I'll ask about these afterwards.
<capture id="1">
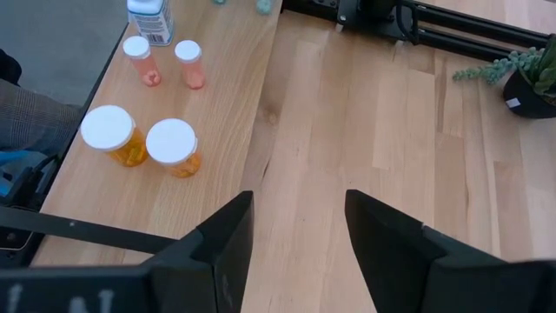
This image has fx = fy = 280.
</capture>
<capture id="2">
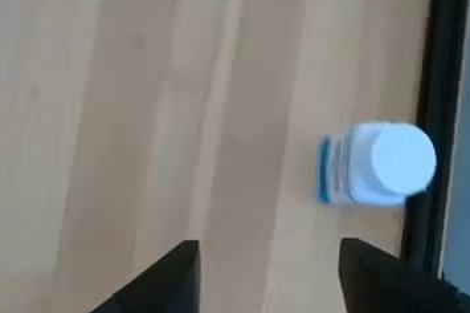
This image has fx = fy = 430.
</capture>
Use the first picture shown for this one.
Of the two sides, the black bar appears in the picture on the left.
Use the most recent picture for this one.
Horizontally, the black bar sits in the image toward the right.
